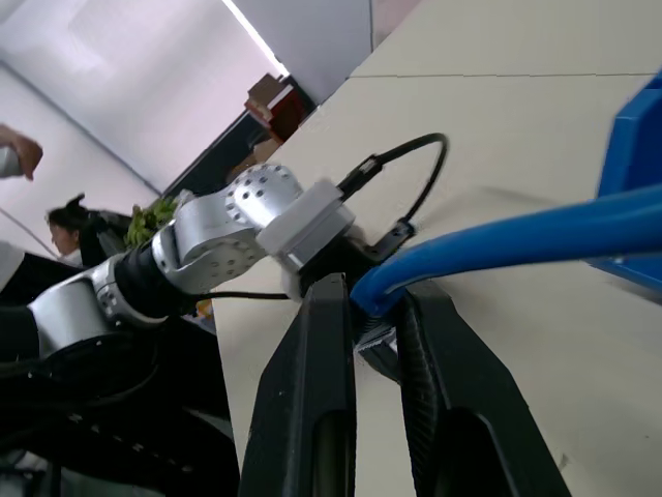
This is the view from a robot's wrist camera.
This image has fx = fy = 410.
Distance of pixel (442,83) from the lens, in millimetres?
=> 461 millimetres
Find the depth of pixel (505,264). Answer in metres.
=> 0.057 metres
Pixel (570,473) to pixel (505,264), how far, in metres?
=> 0.160 metres
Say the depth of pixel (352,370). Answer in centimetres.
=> 6.4 centimetres
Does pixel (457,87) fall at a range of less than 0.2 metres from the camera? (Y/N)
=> N
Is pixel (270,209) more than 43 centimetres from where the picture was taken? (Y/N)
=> N
